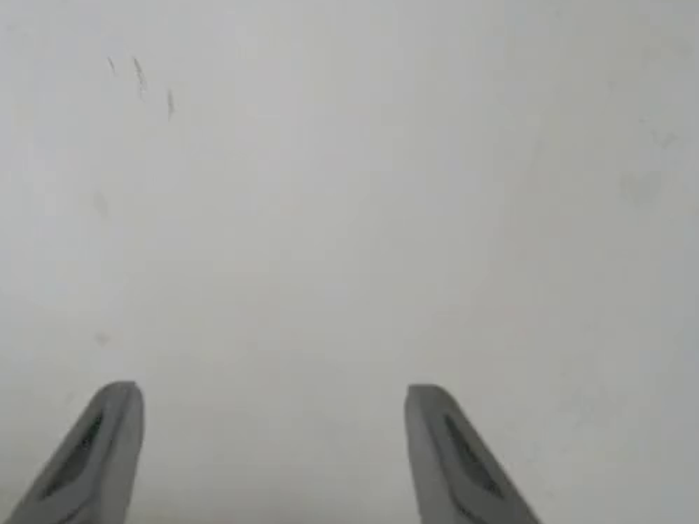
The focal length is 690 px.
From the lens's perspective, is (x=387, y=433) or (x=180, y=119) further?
(x=387, y=433)

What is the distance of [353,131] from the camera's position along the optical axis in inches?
15.00

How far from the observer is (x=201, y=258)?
0.403 metres

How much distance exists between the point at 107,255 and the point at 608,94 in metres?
0.290

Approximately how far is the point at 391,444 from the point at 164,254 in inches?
7.56

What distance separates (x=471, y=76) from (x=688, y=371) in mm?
227

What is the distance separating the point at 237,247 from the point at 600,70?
21.4cm

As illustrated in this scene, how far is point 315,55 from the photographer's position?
0.367 meters

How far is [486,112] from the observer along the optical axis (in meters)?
0.381

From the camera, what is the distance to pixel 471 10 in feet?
1.189

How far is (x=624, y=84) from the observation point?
0.378 m

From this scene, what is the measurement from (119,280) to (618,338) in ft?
0.989

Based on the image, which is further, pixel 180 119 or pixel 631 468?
pixel 631 468

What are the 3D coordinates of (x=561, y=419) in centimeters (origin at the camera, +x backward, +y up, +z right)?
(-44.9, -10.1, 13.3)

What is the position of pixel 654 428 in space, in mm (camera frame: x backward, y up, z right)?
(-452, -106, 192)

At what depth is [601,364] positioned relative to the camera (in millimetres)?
436

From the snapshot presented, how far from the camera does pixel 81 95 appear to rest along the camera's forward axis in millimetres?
368

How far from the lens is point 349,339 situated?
1.393 feet

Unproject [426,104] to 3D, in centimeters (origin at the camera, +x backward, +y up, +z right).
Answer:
(-37.8, 8.3, 3.9)

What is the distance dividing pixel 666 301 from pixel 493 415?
12.1 centimetres
